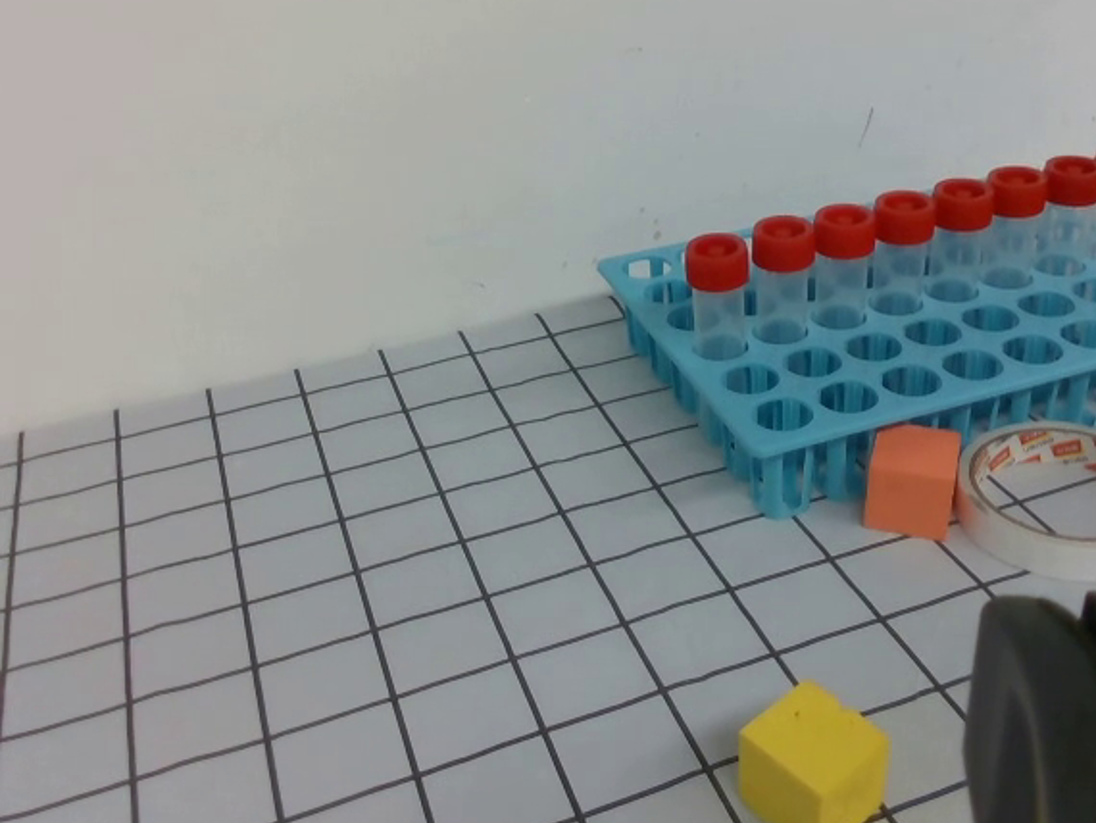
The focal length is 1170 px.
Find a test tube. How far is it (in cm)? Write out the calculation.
Position in the image: (716, 256)
Edges: (717, 233), (717, 358)
Size in pixels = 358 - 233 = 125 px
Real size ≈ 5.8 cm
Distance = focal length × real size / size in pixels = 1170 × 5.8 / 125 = 54.3 cm
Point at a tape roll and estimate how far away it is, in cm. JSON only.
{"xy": [1052, 443], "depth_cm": 54.6}
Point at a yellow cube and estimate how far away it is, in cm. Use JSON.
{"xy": [814, 756], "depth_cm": 36.3}
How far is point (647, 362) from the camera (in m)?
0.63
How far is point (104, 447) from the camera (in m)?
0.58
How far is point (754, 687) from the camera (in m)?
0.43
